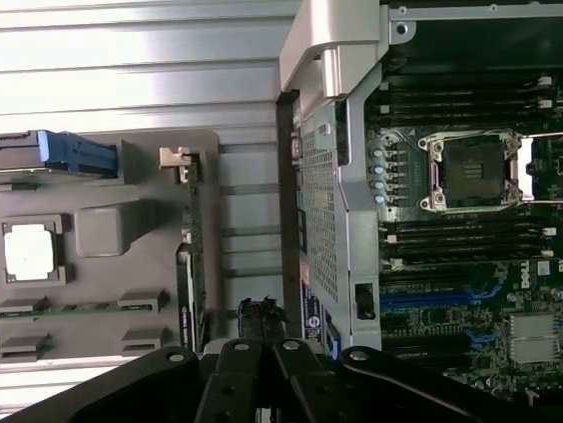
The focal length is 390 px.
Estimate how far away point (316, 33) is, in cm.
21.0
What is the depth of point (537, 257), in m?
0.361
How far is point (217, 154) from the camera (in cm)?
36.9
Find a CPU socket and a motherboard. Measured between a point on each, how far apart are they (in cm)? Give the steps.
CPU socket: at (473, 172), depth ~ 36.0 cm
Motherboard: at (464, 154), depth ~ 35.9 cm
Offset across the image ~ 1.9 cm
Depth offset = 36.0 - 35.9 = 0.1 cm
Distance = sqrt(offset across the image**2 + depth offset**2) = sqrt(1.9**2 + 0.1**2) = 1.9 cm
